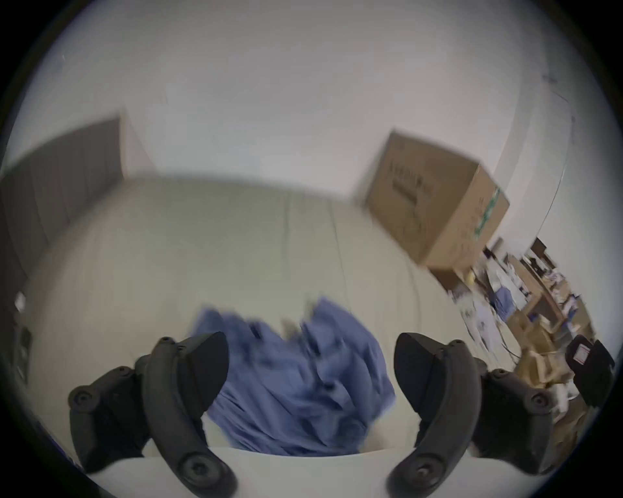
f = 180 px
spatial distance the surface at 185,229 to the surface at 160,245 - 94 millimetres
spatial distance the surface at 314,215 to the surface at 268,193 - 237 millimetres
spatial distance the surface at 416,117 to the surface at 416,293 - 1012 millimetres
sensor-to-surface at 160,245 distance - 376 millimetres
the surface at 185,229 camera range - 452 millimetres
